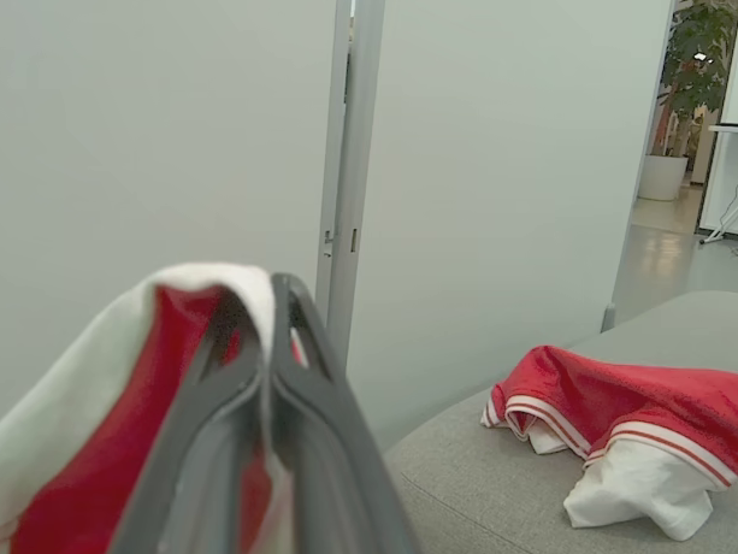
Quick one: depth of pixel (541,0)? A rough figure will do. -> 104 centimetres
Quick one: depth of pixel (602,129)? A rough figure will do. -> 134 centimetres
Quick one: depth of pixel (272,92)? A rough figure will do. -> 68 centimetres
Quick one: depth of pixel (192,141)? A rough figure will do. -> 61 centimetres
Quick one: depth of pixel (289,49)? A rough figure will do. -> 68 centimetres
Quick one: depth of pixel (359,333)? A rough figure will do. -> 92 centimetres
